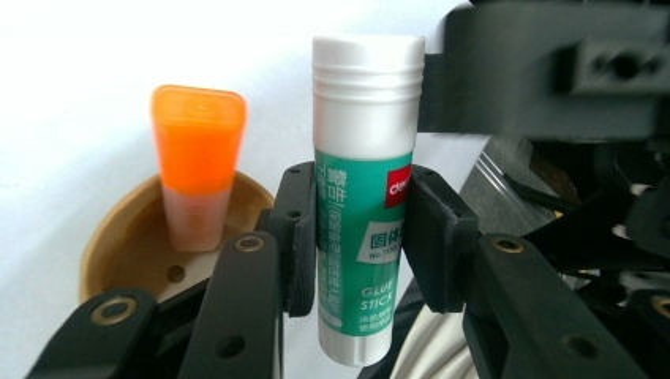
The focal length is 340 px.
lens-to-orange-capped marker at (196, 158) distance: 10.1 cm
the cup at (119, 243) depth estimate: 13.7 cm
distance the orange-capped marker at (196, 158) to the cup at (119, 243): 6.6 cm
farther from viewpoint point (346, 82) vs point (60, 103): point (60, 103)
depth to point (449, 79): 6.5 cm
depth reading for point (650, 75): 6.2 cm
